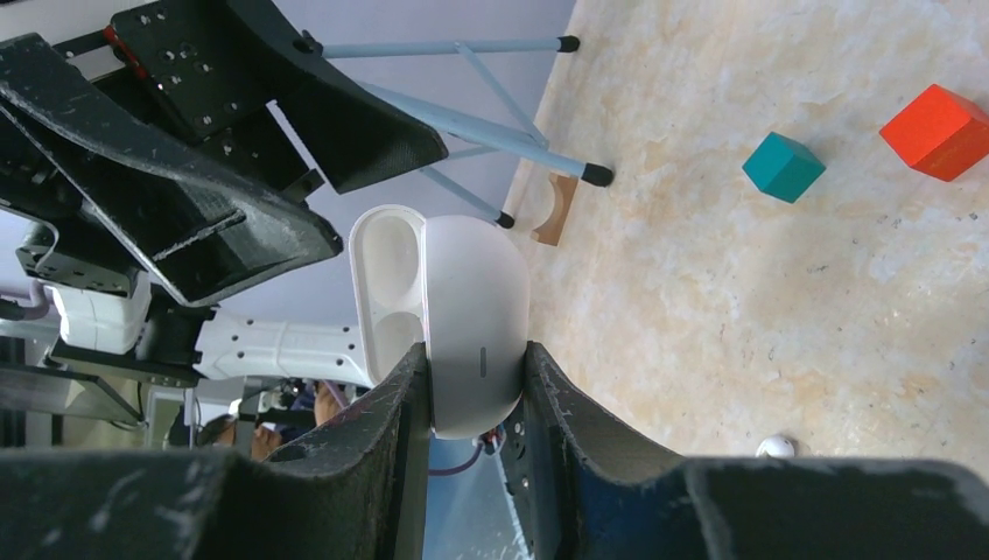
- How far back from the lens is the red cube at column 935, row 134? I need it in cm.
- Its depth is about 19.7cm.
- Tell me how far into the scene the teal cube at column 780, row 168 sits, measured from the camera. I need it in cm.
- I'd say 26.4cm.
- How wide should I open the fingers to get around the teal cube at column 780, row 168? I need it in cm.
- 3.5cm
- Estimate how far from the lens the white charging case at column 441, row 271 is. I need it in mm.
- Roughly 114mm from the viewpoint.
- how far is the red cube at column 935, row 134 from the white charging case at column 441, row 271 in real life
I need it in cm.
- 21.1cm
